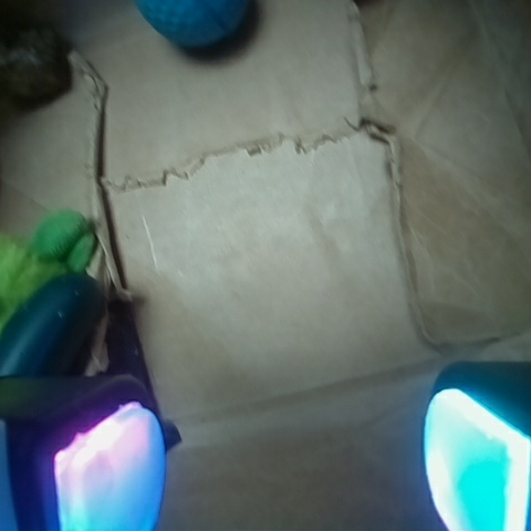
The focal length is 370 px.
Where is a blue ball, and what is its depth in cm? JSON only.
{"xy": [191, 22], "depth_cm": 11.7}
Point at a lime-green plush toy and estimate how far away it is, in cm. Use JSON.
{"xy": [2, 270], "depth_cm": 11.1}
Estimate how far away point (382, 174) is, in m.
0.129
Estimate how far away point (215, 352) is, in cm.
13.5
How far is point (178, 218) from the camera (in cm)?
13.7
